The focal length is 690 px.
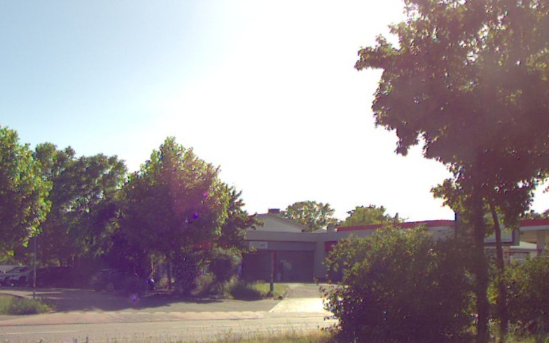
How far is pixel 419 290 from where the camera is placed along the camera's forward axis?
37.8 feet

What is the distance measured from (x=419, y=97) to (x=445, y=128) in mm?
1700

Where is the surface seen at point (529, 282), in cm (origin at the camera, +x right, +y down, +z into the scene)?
(475, 207, 1393)

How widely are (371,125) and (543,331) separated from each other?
447 cm

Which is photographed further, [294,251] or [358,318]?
[294,251]

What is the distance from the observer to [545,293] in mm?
14124

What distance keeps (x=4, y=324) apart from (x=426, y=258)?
46.0ft

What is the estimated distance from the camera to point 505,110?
41.5ft

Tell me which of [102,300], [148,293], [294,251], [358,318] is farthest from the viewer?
[294,251]

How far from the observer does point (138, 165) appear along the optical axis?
38662 mm

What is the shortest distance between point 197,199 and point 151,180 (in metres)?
2.99

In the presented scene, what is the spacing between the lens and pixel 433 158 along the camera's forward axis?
469 inches

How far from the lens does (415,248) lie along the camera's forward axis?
1130 cm

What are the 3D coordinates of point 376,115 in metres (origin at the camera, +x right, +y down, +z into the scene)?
(1.76, -0.93, 13.06)

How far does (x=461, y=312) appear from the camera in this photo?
38.8 ft

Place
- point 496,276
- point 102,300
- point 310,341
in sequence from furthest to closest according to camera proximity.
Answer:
point 102,300 → point 496,276 → point 310,341

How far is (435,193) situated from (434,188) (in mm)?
279

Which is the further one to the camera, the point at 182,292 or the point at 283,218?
the point at 283,218

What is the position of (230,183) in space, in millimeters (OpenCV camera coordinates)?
(-2798, 715, 42504)

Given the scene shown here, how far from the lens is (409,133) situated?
12.2 m

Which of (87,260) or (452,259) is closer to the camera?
(452,259)

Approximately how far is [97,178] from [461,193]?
43.6m

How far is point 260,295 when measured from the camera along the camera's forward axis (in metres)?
37.9
